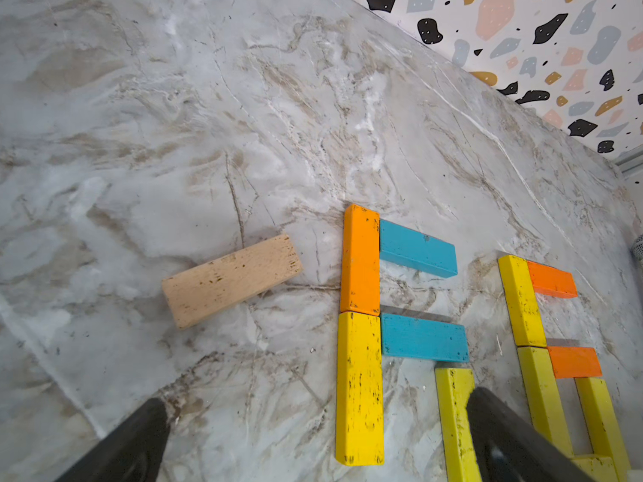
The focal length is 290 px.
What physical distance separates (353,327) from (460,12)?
0.477m

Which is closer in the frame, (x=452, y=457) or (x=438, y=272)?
(x=452, y=457)

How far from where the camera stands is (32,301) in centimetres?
14.4

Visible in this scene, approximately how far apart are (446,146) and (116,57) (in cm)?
35.2

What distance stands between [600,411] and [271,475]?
1.139ft

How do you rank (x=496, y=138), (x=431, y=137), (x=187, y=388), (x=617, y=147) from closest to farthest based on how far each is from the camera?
(x=187, y=388) → (x=431, y=137) → (x=496, y=138) → (x=617, y=147)

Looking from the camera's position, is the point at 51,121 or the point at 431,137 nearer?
the point at 51,121

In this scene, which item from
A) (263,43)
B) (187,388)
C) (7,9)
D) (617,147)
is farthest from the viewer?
(617,147)

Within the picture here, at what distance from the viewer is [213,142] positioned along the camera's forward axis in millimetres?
225

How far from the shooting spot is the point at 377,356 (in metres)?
0.212

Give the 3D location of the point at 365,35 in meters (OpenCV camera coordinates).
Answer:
(0.054, -0.244, 0.376)

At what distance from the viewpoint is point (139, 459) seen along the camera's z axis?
0.253 feet

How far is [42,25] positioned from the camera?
19.4 cm

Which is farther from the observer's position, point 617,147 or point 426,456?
point 617,147

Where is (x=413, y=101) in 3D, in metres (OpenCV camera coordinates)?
(0.115, -0.164, 0.375)

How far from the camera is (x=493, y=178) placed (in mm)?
400

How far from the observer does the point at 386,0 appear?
431mm

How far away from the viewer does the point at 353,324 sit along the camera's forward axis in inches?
8.32

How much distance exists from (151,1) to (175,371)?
28.2cm

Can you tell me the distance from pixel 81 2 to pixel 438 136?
0.368 meters

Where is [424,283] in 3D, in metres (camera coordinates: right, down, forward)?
(0.096, 0.038, 0.278)

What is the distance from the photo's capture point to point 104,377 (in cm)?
14.8

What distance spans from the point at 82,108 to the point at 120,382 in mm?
169
